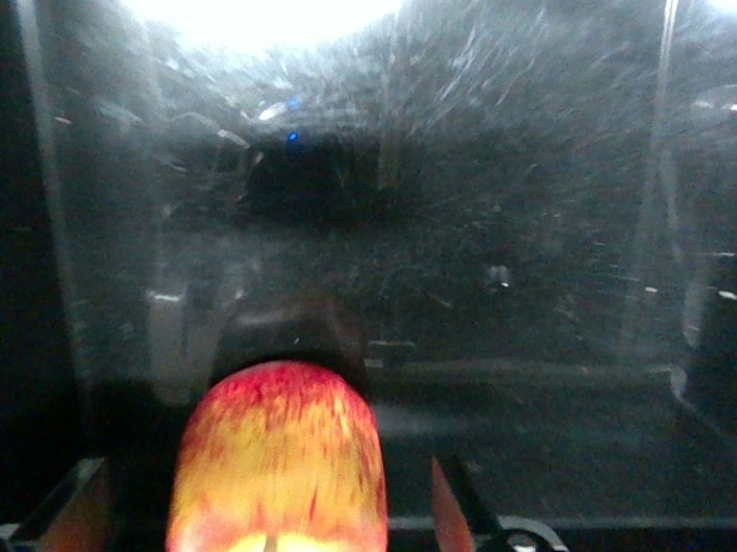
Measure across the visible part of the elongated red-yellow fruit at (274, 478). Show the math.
True size ≈ 6.2 cm
Edge pixels: (175, 478), (384, 478)
Size in pixels = 384 − 175 = 209 px
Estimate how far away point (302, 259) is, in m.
0.186
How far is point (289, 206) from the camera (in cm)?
17.9
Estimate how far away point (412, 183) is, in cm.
17.7
